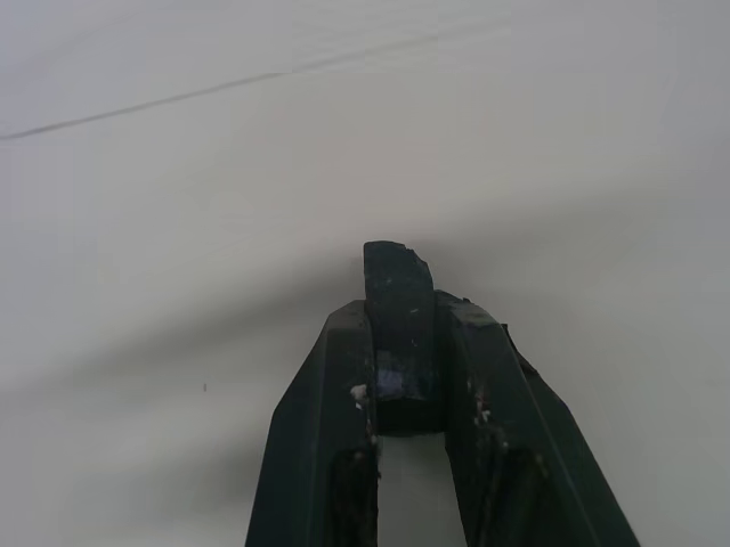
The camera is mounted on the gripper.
Depth reading at pixel (268, 300)? Reply in plain English.
The depth of pixel (268, 300) is 11cm.
Which has the larger distance to the camera, pixel (365, 59) or pixel (256, 296)? Reply in plain English.
Between pixel (365, 59) and pixel (256, 296), the object deeper in the scene is pixel (365, 59).
Camera distance of pixel (431, 373)? Reply in plain English.
From the lens, pixel (431, 373) is about 8cm away.
When you look at this picture and think about how far things are from the camera, which would you say is nearer, pixel (327, 324) or pixel (244, 91)? Reply in plain English.
Of pixel (327, 324) and pixel (244, 91), the one in front from the camera's view is pixel (327, 324).
the depth at pixel (364, 42)? Reply in plain English.
The distance from the camera to pixel (364, 42) comes out to 15cm.
